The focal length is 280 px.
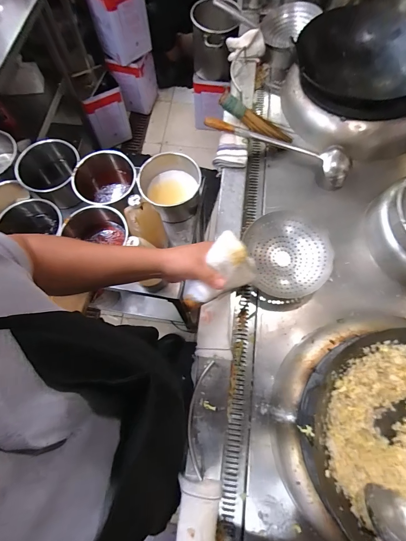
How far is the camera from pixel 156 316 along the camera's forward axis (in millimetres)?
1321

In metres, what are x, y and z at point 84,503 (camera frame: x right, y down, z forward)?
(-0.091, 0.180, 0.215)

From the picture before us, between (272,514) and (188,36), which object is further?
(188,36)

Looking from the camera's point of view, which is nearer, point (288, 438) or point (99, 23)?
point (288, 438)

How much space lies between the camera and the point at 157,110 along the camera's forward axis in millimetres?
2060

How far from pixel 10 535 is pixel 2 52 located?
60.66 inches

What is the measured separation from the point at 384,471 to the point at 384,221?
0.657 metres

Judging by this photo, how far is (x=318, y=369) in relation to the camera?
0.667 meters

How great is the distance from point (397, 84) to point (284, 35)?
53.2 cm

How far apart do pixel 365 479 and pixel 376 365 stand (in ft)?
0.750

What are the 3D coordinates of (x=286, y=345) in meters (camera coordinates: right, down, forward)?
(0.237, 0.213, 0.790)

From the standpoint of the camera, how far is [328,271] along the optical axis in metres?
0.773

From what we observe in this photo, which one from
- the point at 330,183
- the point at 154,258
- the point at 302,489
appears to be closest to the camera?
the point at 154,258

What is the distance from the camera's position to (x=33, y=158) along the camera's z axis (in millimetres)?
828

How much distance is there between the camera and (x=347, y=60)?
1.050 metres

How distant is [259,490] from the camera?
70.3 centimetres

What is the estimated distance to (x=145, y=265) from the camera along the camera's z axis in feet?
1.447

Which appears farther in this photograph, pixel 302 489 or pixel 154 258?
pixel 302 489

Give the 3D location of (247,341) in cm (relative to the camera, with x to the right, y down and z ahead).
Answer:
(12.8, 20.4, 80.3)

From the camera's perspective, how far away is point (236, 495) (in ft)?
2.254

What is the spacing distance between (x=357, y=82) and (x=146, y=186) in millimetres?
923

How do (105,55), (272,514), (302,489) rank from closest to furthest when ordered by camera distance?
(302,489) < (272,514) < (105,55)

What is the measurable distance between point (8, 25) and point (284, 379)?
5.373 feet
